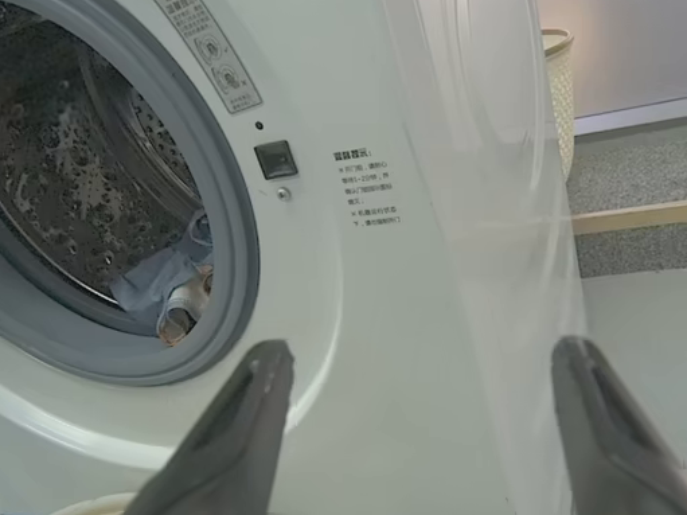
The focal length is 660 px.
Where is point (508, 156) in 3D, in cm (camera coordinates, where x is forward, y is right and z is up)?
(50.3, 12.8, 7.9)

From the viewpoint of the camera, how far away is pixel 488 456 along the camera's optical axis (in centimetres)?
43.4

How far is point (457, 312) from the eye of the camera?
0.384 m

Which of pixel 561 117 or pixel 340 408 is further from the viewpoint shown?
pixel 561 117

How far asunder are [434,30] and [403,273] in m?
0.140

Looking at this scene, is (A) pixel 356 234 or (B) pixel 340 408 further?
(B) pixel 340 408

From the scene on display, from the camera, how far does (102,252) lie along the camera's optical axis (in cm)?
60.9

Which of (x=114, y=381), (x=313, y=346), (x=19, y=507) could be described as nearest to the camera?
(x=313, y=346)

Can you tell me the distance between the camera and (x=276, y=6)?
1.074 feet

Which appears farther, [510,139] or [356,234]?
[510,139]

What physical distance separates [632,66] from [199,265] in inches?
34.57

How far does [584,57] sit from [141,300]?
2.877 ft

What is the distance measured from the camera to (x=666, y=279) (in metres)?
0.889

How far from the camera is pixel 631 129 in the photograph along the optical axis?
3.512 feet

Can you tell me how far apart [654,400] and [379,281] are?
490mm

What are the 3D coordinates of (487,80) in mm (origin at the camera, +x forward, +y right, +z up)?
(461, 102, 127)

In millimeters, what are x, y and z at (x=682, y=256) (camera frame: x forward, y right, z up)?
(892, 482, 3)

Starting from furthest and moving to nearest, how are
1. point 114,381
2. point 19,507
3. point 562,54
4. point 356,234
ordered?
point 562,54 → point 19,507 → point 114,381 → point 356,234

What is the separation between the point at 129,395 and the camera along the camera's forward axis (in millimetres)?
564

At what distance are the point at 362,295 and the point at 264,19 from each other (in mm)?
162

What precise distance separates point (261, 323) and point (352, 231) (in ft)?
0.416

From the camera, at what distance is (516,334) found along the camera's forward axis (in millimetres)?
487

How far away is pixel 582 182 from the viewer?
3.271ft
